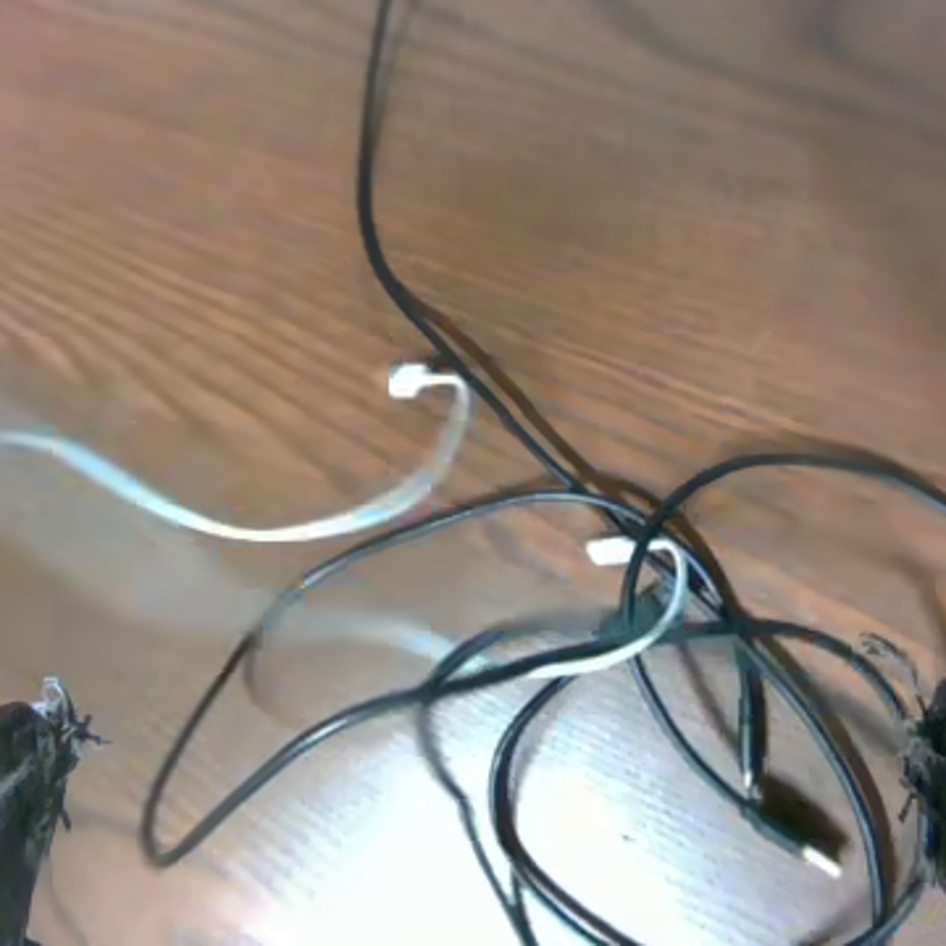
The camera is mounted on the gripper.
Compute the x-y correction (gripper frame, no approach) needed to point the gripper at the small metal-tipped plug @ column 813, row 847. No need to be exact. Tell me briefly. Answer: Move 119 millimetres to the right and 169 millimetres down.
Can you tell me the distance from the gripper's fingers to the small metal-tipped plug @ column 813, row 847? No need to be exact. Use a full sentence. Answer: Right now, the small metal-tipped plug @ column 813, row 847 is 251 millimetres from the gripper tips.
